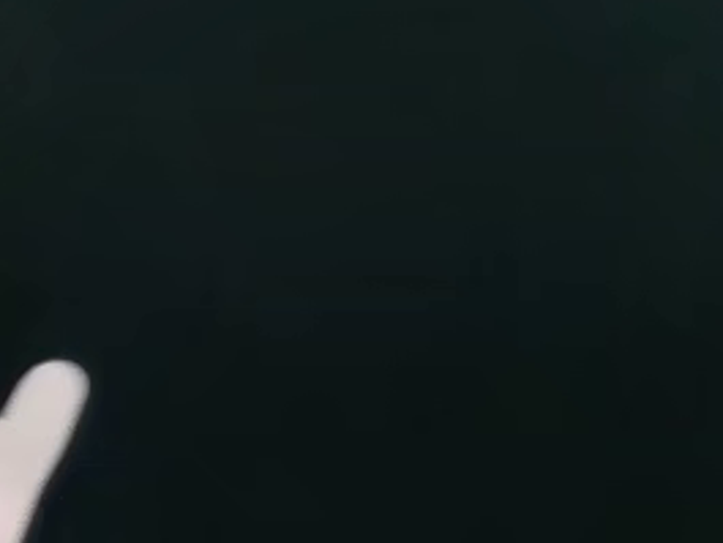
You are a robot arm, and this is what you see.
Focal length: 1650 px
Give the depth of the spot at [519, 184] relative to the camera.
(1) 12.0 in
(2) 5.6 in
1
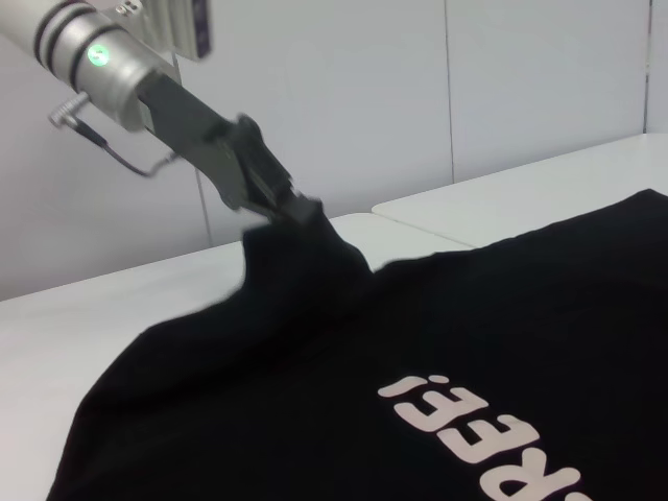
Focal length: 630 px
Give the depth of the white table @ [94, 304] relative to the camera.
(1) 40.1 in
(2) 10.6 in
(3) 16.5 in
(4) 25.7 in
4
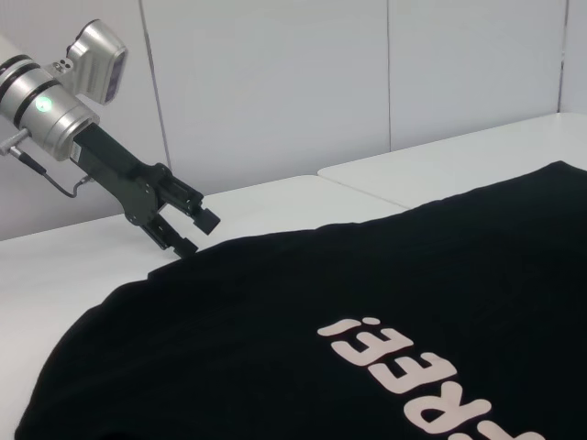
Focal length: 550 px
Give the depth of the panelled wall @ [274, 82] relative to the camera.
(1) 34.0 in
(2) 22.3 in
1
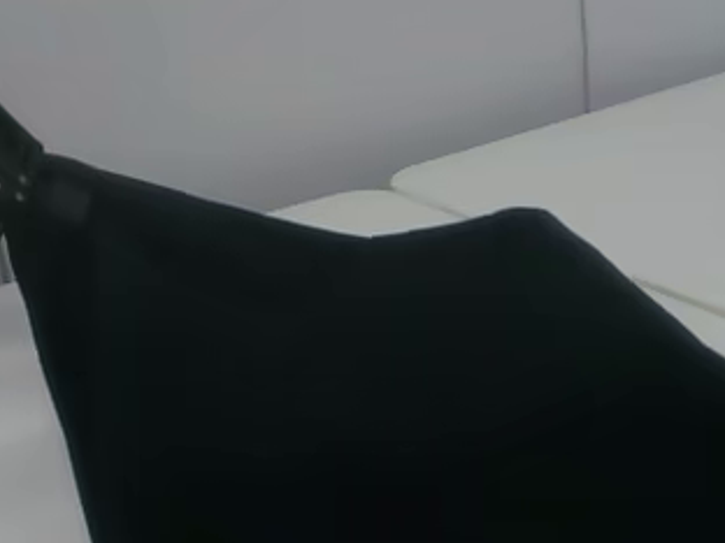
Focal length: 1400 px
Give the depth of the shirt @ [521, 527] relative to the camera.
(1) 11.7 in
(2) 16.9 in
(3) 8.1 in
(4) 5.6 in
2
